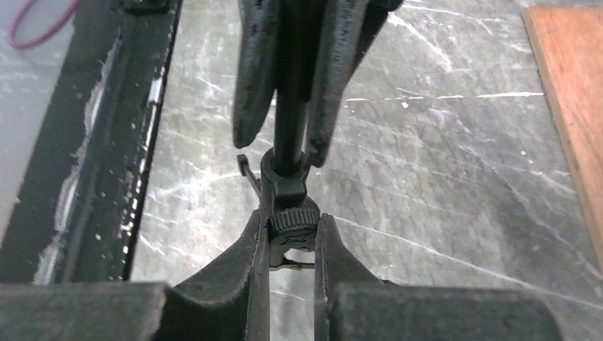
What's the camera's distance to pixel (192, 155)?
The depth is 35.7 cm.
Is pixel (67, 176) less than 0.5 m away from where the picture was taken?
Yes
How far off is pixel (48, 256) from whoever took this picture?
It's roughly 31.4 cm from the lens.
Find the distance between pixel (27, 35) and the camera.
Around 44.0 cm.
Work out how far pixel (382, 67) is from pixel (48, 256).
About 37.1 cm apart.
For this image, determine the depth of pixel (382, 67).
I'd estimate 39.4 cm.
